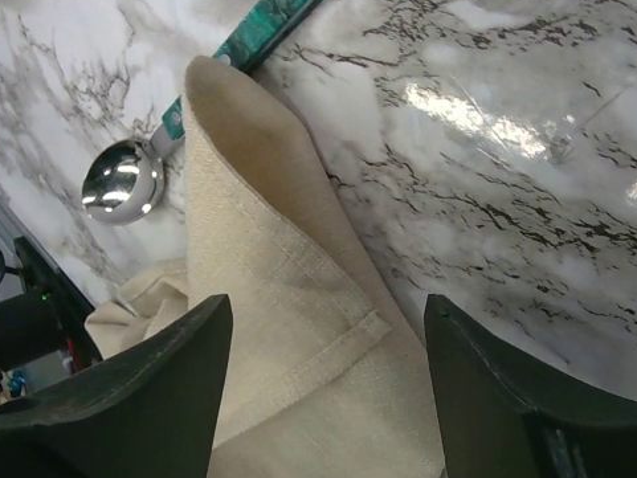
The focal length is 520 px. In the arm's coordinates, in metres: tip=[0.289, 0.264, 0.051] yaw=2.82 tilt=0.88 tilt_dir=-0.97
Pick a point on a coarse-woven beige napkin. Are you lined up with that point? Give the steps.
Coarse-woven beige napkin: pixel (327, 464)
Going straight down, the gripper lands at: (365, 287)
Error right in the picture ≈ -0.022 m
Error up in the picture ≈ -0.087 m
Picture right, in the arm's axes = (cos(yaw), sin(yaw)) = (cos(2.82), sin(2.82)) = (-0.949, 0.316)
Picture up, in the arm's axes = (-sin(yaw), cos(yaw)) = (-0.316, -0.949)
Move = error right × picture right + error up × picture up = -0.022 × (-0.949, 0.316) + (-0.087) × (-0.316, -0.949) = (0.048, 0.076) m
Target = tip + move = (0.289, 0.264) + (0.048, 0.076) = (0.337, 0.340) m
Length of the move = √(0.048² + 0.076²) = 0.090 m
Lined up (within 0.02 m)? 0.090 ≥ 0.02, so no
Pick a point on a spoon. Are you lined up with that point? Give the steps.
Spoon: pixel (125, 179)
Going straight down, the gripper lands at: (365, 287)
Error right in the picture ≈ -0.162 m
Error up in the picture ≈ 0.005 m
Picture right, in the arm's axes = (cos(yaw), sin(yaw)) = (cos(2.82), sin(2.82)) = (-0.949, 0.316)
Picture up, in the arm's axes = (-sin(yaw), cos(yaw)) = (-0.316, -0.949)
Move = error right × picture right + error up × picture up = -0.162 × (-0.949, 0.316) + 0.005 × (-0.316, -0.949) = (0.152, -0.056) m
Target = tip + move = (0.289, 0.264) + (0.152, -0.056) = (0.441, 0.208) m
Length of the move = √(0.152² + (-0.056)²) = 0.162 m
Lined up (within 0.02 m)? 0.162 ≥ 0.02, so no
